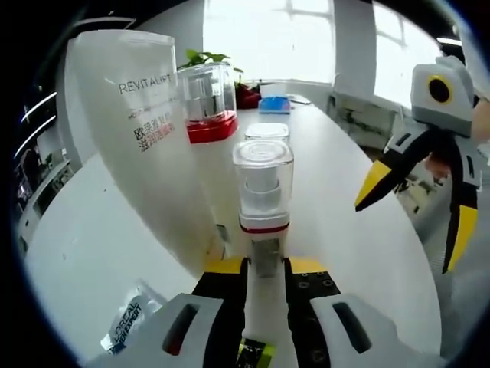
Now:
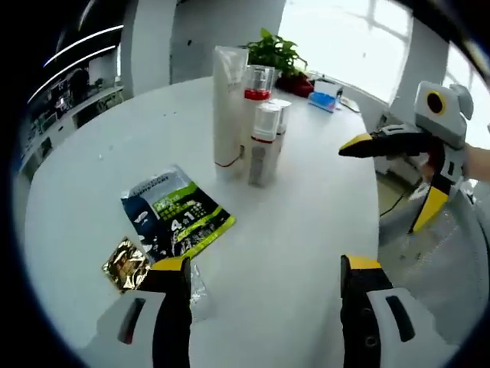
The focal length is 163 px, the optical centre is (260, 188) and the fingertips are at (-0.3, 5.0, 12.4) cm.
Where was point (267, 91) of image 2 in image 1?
[231, 115]
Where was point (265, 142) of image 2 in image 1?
[275, 230]
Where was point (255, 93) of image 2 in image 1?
[210, 128]
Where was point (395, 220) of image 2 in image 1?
[423, 222]
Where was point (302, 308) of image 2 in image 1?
out of view
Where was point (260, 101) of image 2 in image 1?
[228, 141]
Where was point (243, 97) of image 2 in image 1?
[188, 144]
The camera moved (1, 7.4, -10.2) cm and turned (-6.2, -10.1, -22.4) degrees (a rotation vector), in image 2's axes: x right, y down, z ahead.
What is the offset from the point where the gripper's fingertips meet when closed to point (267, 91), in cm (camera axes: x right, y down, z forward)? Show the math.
In image 1: (231, 115)
Lens distortion: significant, but it mostly cancels in the depth
Without the rotation = (231, 115) rotated by (6.2, 10.1, 22.4) degrees = (294, 93)
Disparity in x = 294 − 267 = 27 px
Pixels from centre = 294 − 260 = 34 px
Depth = (focal length × move right − pixels from centre × move ahead) / disparity = (163 × 1 − 34 × (-10.2)) / 27 = (163 − (-346.8)) / 27 = 509.8 / 27 = 18.9 cm
Right of the camera ≈ 0.9 cm
Down from the camera ≈ -13.0 cm
Offset = (right, down, depth) − fingertips = (0.9, -13.0, 18.9) − (-0.3, 5.0, 12.4) = (1.2, -18.0, 6.5) cm
Between the fingers? no
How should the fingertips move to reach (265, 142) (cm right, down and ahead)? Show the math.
In image 1: (275, 230)
Lens distortion: small
Without the rotation = (275, 230) rotated by (6.2, 10.1, 22.4) degrees = (289, 221)
Disparity in y = 221 − 142 = 79 px
Pixels from centre = 221 − 188 = 33 px
Depth = (focal length × move down − pixels from centre × move ahead) / disparity = (163 × 7.4 − 33 × (-10.2)) / 79 = (1206.2 − (-336.6)) / 79 = 1542.8 / 79 = 19.5 cm
Right of the camera ≈ 0.6 cm
Down from the camera ≈ -5.8 cm
Offset = (right, down, depth) − fingertips = (0.6, -5.8, 19.5) − (-0.3, 5.0, 12.4) = (0.9, -10.8, 7.1) cm
Between the fingers? no
